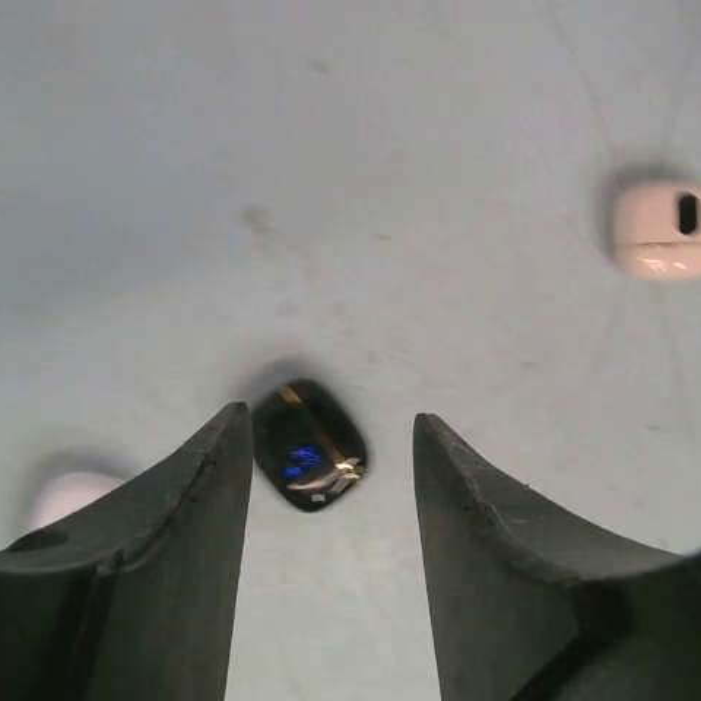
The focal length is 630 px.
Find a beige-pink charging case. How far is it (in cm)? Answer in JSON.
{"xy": [671, 215], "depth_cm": 27.8}
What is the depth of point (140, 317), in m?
0.26
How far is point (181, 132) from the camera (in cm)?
26.0
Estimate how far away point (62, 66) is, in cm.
25.0
